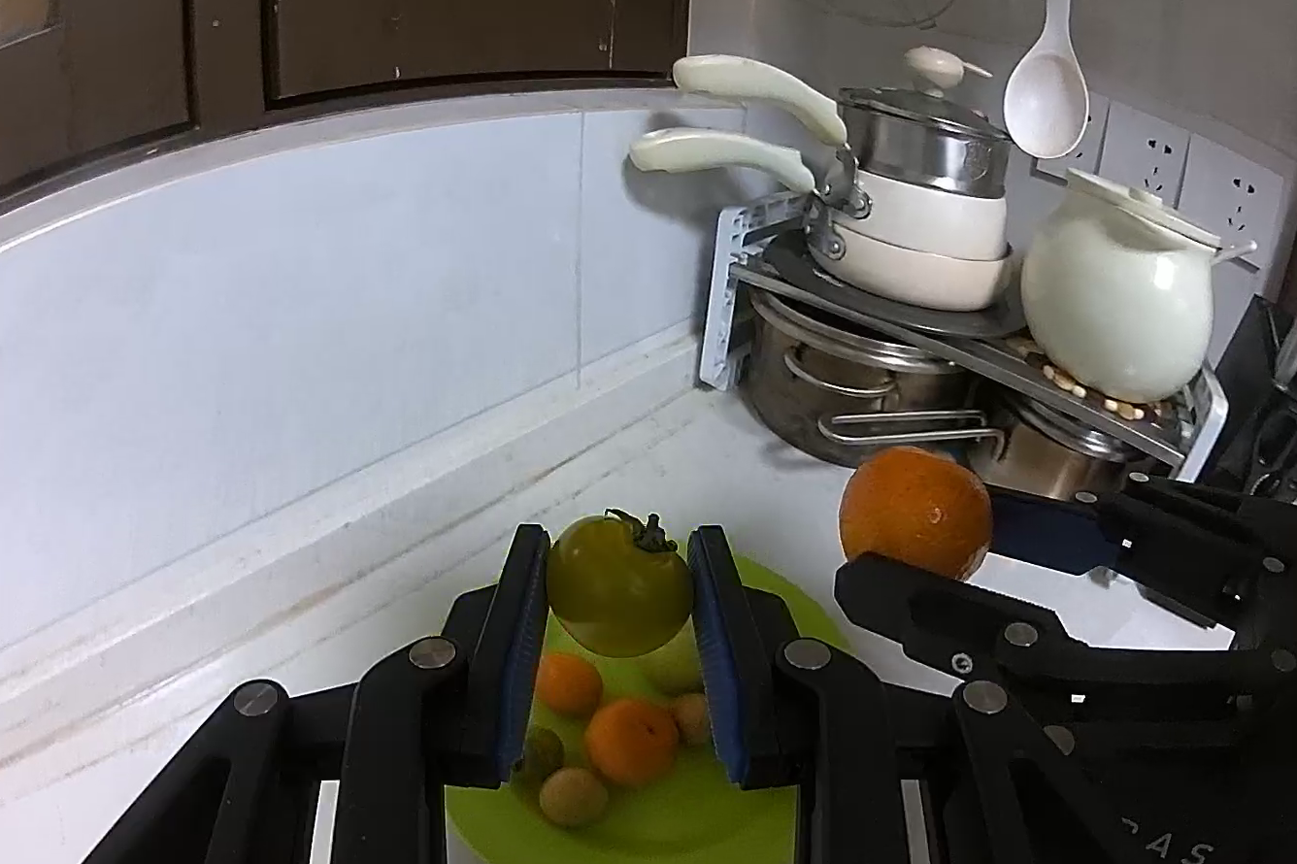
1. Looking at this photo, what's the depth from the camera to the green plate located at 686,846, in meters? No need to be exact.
It's roughly 0.20 meters from the lens.
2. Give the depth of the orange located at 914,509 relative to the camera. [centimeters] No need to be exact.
Looks like 12 centimeters.
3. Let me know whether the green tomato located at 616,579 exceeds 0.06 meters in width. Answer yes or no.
no
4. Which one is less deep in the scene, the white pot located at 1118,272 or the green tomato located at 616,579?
I'd say the green tomato.
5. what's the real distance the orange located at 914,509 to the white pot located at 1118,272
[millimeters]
Roughly 284 millimeters in a straight line.
